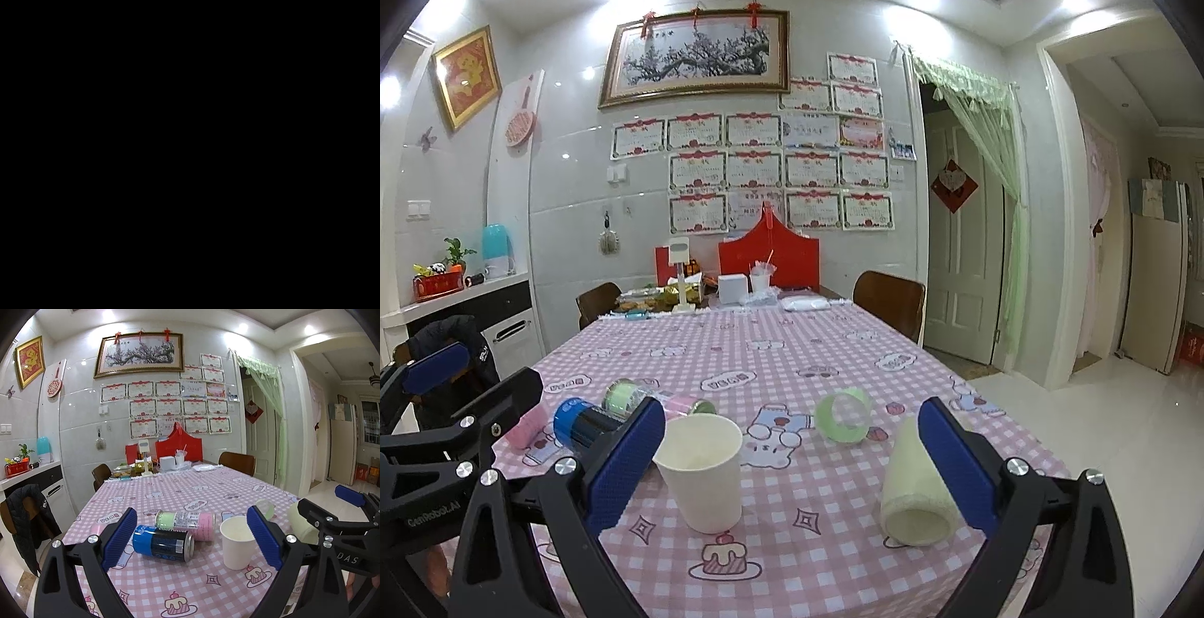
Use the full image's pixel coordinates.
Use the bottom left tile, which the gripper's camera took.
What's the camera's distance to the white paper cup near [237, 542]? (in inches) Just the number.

7.4

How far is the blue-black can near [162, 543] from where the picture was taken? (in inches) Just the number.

9.3

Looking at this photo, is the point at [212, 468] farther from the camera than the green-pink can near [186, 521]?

Yes.

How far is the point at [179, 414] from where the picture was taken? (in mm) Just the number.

1413

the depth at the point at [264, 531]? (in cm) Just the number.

8.1

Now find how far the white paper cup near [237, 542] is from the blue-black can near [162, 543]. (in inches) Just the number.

5.2

